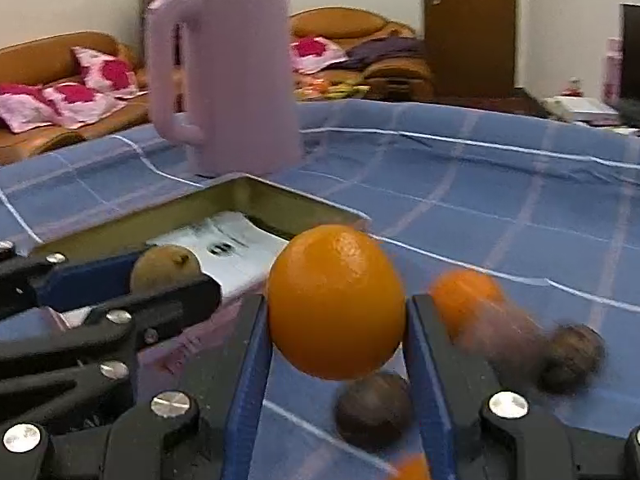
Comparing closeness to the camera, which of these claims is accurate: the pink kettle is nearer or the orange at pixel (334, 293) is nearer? The orange is nearer.
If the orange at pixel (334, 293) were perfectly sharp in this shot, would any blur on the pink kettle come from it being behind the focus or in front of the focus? Behind the focus.
